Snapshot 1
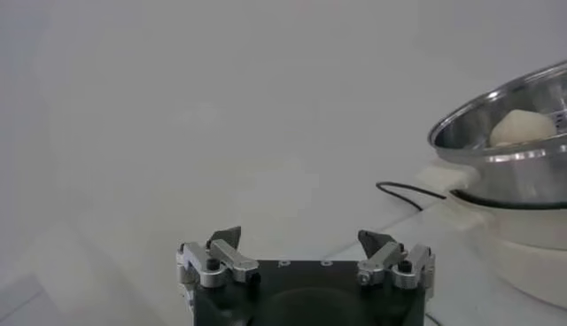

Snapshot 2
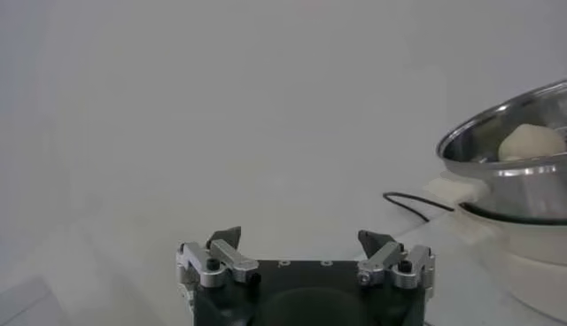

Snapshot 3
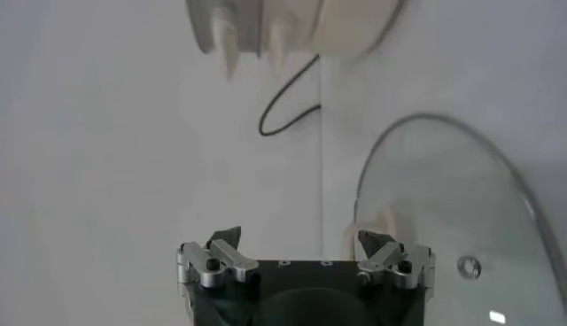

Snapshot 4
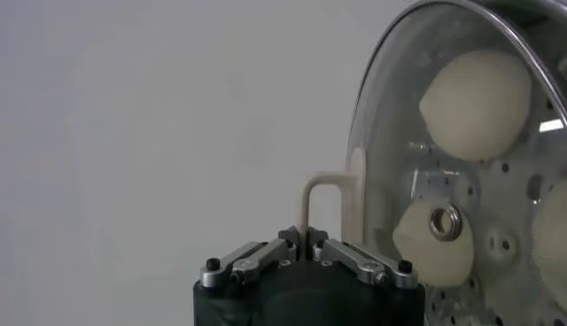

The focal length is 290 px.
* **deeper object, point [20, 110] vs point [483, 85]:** point [20, 110]
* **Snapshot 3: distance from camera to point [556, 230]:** 0.175 m
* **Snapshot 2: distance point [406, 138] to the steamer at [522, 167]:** 0.355 m
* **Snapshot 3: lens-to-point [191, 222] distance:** 0.531 m
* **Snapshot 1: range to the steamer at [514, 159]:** 0.292 m
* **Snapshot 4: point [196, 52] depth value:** 0.489 m
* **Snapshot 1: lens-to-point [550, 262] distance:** 0.309 m
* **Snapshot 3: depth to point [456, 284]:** 0.253 m
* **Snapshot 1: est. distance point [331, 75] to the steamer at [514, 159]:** 0.386 m
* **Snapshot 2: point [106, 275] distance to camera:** 0.606 m
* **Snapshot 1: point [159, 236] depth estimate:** 0.609 m
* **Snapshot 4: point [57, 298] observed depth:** 0.458 m
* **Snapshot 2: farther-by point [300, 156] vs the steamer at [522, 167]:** 0.331 m
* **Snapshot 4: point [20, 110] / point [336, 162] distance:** 0.541 m
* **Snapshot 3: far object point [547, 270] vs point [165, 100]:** point [165, 100]
